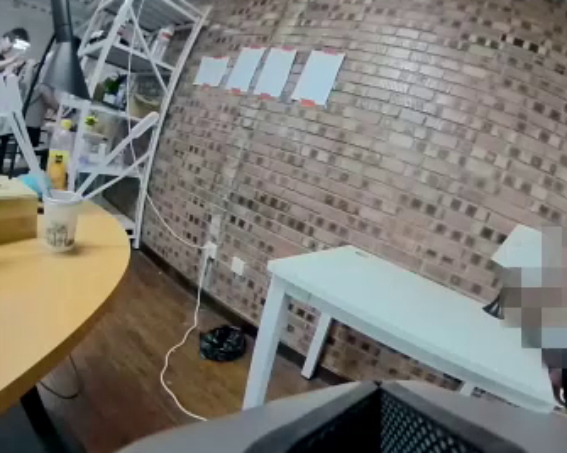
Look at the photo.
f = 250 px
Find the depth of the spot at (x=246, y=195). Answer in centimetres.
154.3 cm
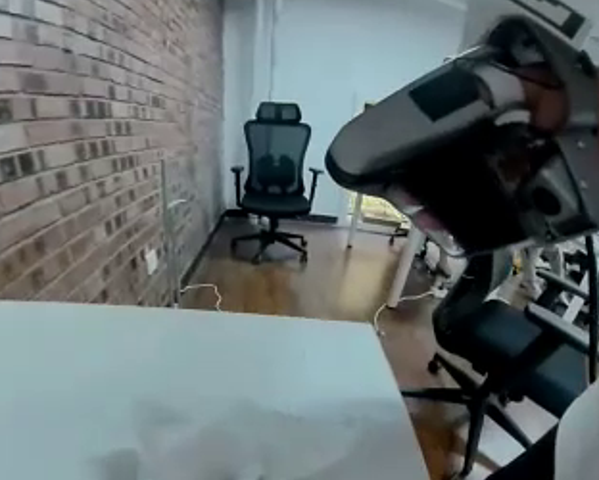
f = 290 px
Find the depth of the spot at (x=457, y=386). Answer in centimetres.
122.1 cm
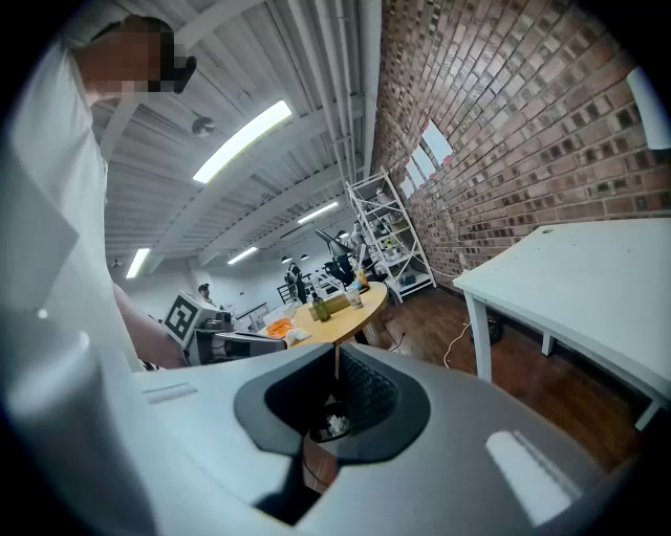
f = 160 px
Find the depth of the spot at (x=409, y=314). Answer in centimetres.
187.1 cm
